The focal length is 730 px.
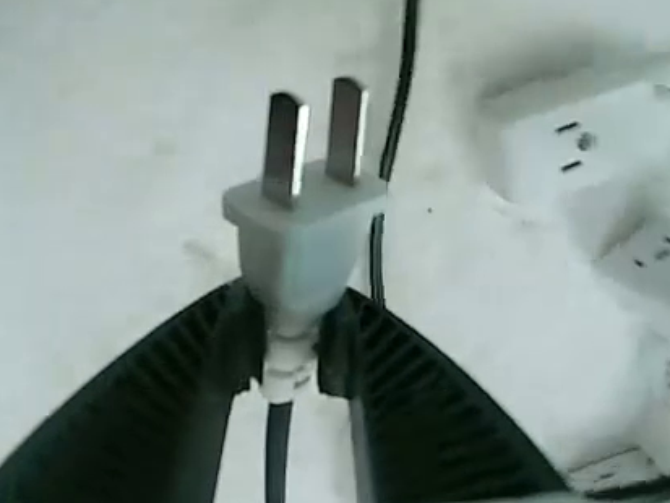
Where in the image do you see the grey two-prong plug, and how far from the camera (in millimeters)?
(304,244), 116 millimeters

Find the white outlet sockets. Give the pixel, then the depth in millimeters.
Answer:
[568, 151], 207 millimeters

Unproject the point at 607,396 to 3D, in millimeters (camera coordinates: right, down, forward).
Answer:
(102, 54, 280)

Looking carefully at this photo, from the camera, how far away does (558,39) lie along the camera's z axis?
0.21m

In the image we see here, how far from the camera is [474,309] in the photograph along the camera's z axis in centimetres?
24.6

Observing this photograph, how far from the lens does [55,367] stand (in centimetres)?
21.3

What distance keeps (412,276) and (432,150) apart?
1.65 inches

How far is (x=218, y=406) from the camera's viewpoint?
111 mm

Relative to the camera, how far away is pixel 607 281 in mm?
248

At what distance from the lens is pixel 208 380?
0.11 m

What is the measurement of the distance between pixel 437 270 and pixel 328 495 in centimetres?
9.1

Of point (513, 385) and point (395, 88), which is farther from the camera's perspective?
point (513, 385)

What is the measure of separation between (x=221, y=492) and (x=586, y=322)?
139 mm

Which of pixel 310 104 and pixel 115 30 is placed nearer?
pixel 115 30

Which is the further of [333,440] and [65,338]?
[333,440]

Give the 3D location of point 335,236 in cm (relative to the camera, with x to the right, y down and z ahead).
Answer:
(0.0, -0.3, 11.8)

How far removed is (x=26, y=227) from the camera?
19.4 centimetres

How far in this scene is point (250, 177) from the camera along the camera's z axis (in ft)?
0.67

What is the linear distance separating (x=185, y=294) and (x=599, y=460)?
179 millimetres
